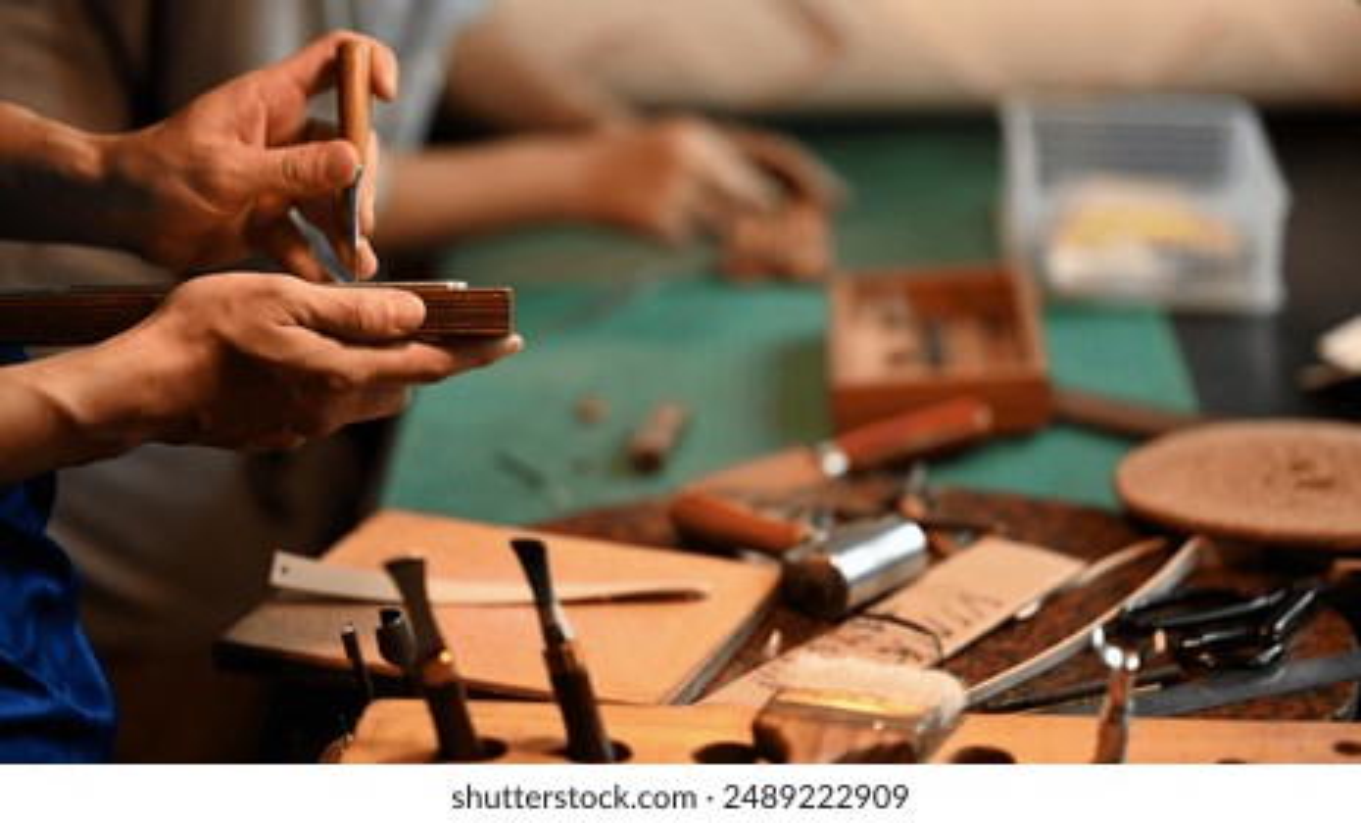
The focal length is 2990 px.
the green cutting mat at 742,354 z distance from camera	2.087 m
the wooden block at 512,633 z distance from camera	1.479 m
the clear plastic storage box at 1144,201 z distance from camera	2.270 m
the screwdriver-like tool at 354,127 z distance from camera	1.470 m
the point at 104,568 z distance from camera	1.968 m
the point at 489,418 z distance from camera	1.957 m
